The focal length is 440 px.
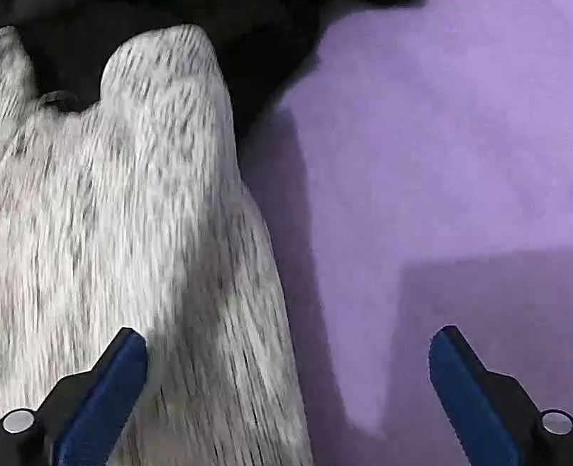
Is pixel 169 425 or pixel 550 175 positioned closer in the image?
pixel 169 425

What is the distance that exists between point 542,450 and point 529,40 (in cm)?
22.7

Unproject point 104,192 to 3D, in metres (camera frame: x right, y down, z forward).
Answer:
(-0.074, -0.016, 0.168)

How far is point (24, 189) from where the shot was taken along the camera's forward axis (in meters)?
0.212

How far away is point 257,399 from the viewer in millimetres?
128

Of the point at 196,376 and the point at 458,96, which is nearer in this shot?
the point at 196,376

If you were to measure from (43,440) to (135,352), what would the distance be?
0.040m

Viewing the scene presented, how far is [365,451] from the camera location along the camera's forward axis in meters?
0.152

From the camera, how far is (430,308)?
16.8 centimetres

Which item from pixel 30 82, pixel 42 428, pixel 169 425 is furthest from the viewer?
pixel 30 82

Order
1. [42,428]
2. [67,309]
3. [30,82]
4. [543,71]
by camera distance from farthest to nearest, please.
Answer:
[30,82] → [543,71] → [67,309] → [42,428]

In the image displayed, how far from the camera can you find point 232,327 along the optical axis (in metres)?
0.139

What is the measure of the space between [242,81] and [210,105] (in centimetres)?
8.1

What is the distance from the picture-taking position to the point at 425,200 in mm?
188

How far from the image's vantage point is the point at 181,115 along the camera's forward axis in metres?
0.145

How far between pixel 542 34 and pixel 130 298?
25.3 cm

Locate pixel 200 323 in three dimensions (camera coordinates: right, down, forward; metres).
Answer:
(-0.028, 0.029, 0.138)

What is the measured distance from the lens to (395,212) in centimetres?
19.1

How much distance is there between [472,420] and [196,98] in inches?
5.12

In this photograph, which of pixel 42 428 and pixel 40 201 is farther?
pixel 40 201

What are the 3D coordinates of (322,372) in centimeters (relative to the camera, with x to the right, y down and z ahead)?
(1.4, 5.7, 17.3)

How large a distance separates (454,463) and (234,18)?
229 millimetres

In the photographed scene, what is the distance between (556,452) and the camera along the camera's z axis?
6.2cm
